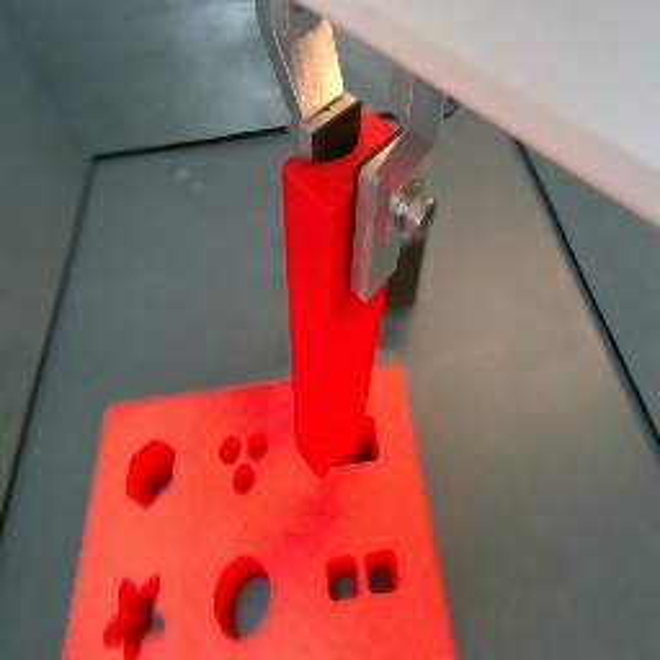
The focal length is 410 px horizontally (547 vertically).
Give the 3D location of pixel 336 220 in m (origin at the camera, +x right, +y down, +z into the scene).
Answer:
(0.004, -0.025, 0.118)

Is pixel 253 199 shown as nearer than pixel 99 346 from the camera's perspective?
No

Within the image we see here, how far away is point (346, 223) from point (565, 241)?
39.6 centimetres

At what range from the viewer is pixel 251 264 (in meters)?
0.429

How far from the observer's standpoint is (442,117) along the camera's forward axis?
0.096m

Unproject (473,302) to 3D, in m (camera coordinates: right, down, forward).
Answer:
(0.148, -0.022, 0.396)

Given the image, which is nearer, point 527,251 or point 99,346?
point 99,346

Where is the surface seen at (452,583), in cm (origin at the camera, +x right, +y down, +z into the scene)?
(9.4, 13.6, 29.0)

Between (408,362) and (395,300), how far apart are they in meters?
0.049

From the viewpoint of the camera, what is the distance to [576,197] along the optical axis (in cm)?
42.1

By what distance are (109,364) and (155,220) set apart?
14.5 centimetres

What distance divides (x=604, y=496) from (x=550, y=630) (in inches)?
3.66

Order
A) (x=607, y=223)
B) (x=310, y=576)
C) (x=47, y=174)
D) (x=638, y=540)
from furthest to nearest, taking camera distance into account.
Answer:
1. (x=47, y=174)
2. (x=607, y=223)
3. (x=638, y=540)
4. (x=310, y=576)

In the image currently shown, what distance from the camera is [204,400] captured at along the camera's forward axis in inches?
12.04

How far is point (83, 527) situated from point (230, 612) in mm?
139

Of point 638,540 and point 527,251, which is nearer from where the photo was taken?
point 638,540

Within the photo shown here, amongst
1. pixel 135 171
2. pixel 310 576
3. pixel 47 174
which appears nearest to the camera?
pixel 310 576

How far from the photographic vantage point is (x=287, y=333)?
0.390m

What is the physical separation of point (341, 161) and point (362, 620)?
8.02 inches

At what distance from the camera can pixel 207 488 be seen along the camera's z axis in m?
0.277

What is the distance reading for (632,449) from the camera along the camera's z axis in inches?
12.83

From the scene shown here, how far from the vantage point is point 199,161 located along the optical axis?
1.662 feet

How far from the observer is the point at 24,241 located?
401 mm
